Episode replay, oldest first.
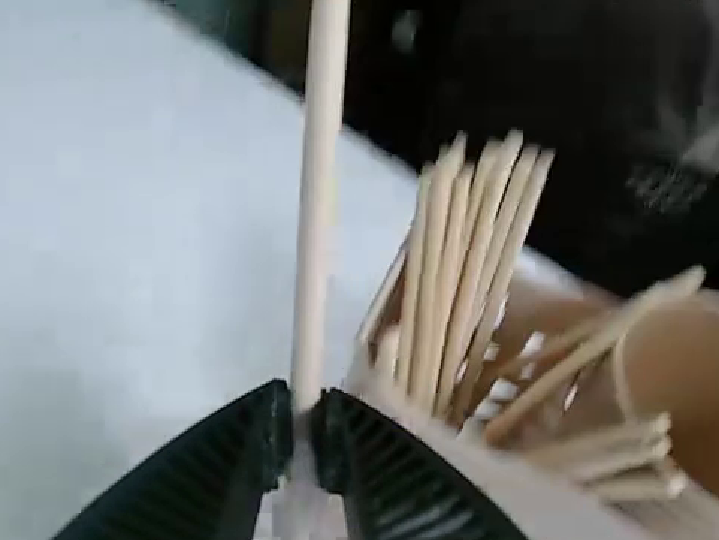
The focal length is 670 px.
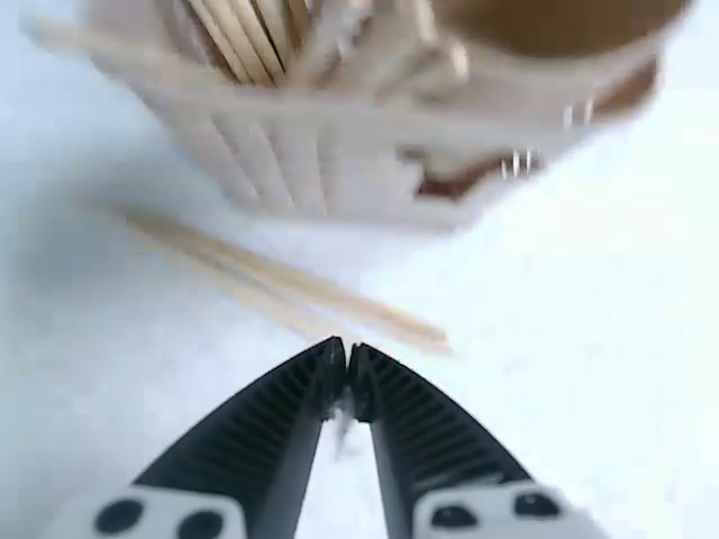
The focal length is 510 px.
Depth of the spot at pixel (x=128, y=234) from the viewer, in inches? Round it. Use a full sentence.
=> The distance from the camera to the spot at pixel (x=128, y=234) is 11 in.
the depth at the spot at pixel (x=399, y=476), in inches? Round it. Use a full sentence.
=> In camera coordinates, the spot at pixel (x=399, y=476) has a depth of 3 in.
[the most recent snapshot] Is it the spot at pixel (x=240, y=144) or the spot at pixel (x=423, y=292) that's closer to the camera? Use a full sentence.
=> Depth-wise, of the spot at pixel (x=240, y=144) and the spot at pixel (x=423, y=292), the nearer is the spot at pixel (x=240, y=144).
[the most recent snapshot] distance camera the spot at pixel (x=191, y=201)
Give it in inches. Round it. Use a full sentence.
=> The distance from the camera to the spot at pixel (x=191, y=201) comes out to 11 in.
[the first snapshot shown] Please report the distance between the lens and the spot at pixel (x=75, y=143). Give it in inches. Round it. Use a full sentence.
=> In camera coordinates, the spot at pixel (x=75, y=143) has a depth of 16 in.
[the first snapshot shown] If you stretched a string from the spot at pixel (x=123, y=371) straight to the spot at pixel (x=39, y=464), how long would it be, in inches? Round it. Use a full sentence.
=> The straight-line distance between the spot at pixel (x=123, y=371) and the spot at pixel (x=39, y=464) is 2 in.
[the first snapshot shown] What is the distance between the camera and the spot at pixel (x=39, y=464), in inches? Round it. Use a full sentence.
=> The z-distance from the camera to the spot at pixel (x=39, y=464) is 12 in.
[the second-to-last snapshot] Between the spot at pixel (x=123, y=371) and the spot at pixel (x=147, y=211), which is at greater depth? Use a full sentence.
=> Of the pair the spot at pixel (x=123, y=371) and the spot at pixel (x=147, y=211), the one farther out is the spot at pixel (x=147, y=211).
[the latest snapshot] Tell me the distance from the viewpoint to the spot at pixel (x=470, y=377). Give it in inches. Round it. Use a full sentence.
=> The spot at pixel (x=470, y=377) appears at a camera distance of 11 in.
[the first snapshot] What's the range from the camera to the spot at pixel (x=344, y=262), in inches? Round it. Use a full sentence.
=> Relative to the camera, the spot at pixel (x=344, y=262) sits at a depth of 16 in.
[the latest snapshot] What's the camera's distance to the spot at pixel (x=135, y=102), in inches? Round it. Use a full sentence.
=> The z-distance from the camera to the spot at pixel (x=135, y=102) is 12 in.
